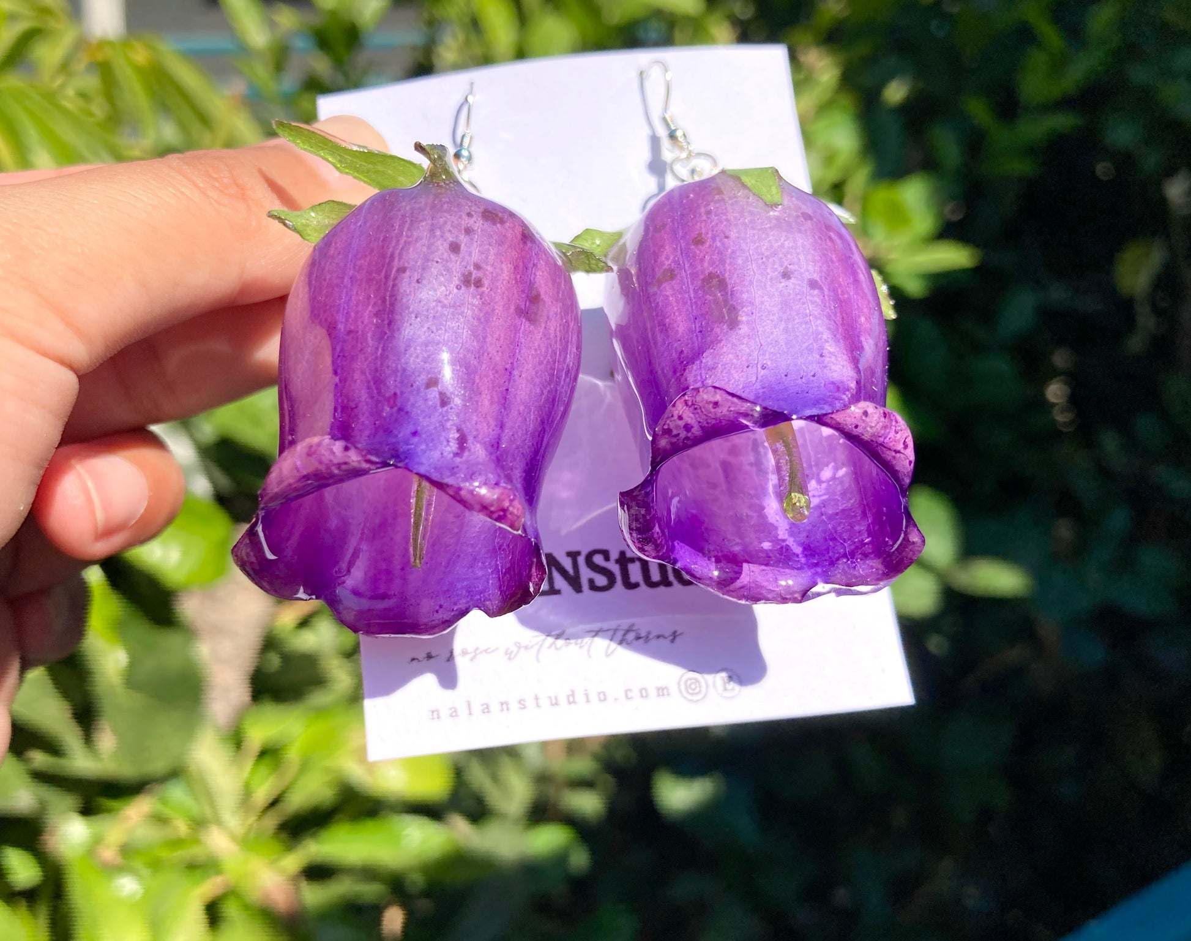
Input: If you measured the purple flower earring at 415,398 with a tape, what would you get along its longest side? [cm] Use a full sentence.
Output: Taking its longest dimension, the purple flower earring at 415,398 measures about 5.8 cm.
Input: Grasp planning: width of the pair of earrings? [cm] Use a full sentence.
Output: The physical width of the pair of earrings comes out to 6.8 cm.
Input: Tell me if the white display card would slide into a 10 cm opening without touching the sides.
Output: yes
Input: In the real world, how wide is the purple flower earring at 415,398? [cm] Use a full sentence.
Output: The purple flower earring at 415,398 is roughly 3.1 cm across.
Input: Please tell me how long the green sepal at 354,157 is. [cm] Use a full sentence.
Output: Physically, the green sepal at 354,157 is about 1.8 cm in length.
